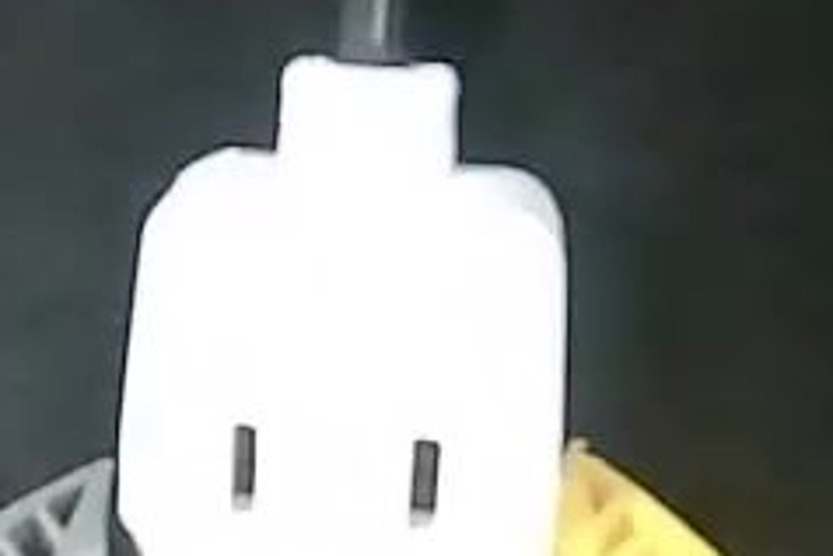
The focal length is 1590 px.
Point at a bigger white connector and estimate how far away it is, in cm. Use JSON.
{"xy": [341, 421], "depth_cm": 9.9}
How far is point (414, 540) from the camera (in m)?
0.100
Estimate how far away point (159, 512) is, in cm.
10.2
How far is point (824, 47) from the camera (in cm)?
11.6
